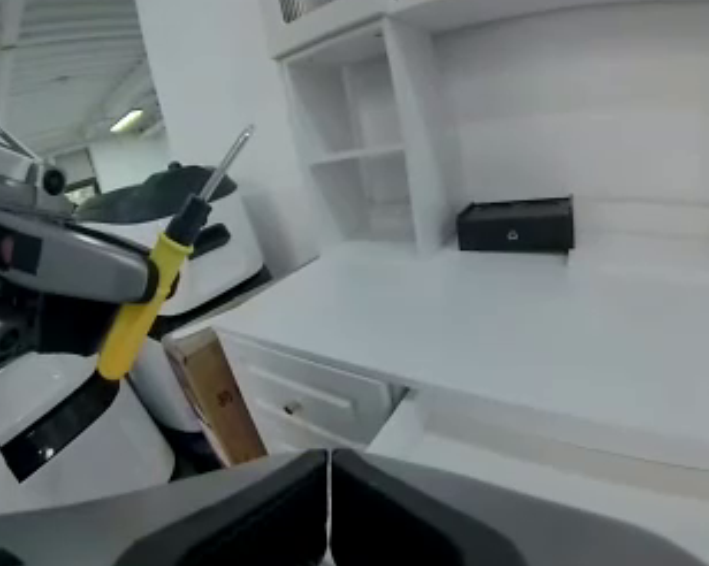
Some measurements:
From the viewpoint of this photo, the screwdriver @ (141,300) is 6.2 inches away.
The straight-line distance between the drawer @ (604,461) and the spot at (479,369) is 8.4 inches.
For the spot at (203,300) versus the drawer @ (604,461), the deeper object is the spot at (203,300).
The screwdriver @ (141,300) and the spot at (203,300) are 37.0 inches apart.
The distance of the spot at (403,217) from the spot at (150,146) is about 212.4 inches.
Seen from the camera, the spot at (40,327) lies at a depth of 6.9 inches.
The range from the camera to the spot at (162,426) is 45.4 inches.
